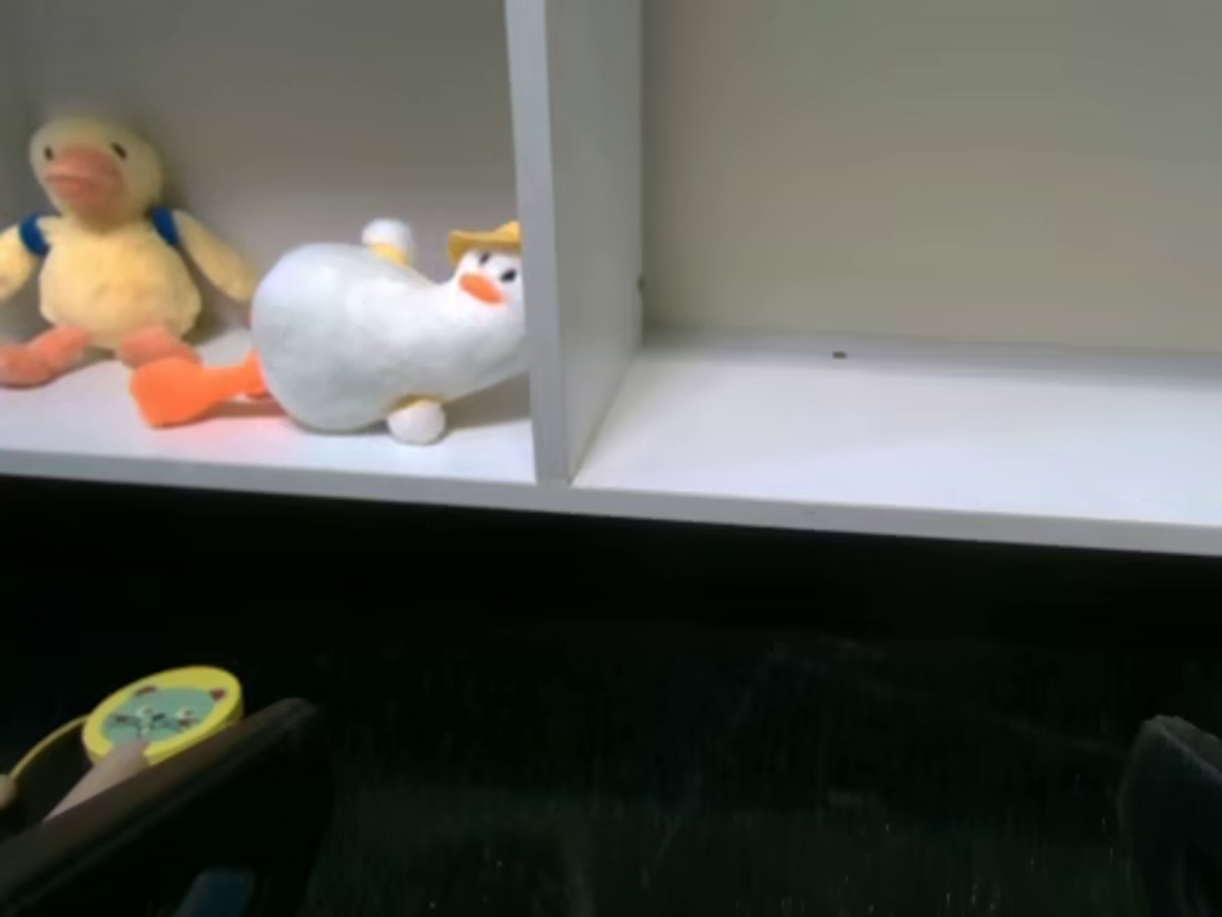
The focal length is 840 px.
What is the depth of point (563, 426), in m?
0.31
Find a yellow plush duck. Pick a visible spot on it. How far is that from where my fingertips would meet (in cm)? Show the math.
Where the fingertips would meet: at (731, 723), depth ≈ 9.9 cm
Yellow plush duck: at (113, 243), depth ≈ 38.3 cm
Forward = object depth - fingertip depth = 38.3 - 9.9 = 28.4 cm
Right of the fingertips ≈ -28.5 cm
Down from the fingertips ≈ -13.4 cm
Distance = √(forward² + right² + down²) = √(28.4² + (-28.5)² + (-13.4)²) = 42.4 cm
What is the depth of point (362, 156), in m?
0.40
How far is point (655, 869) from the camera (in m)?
0.27
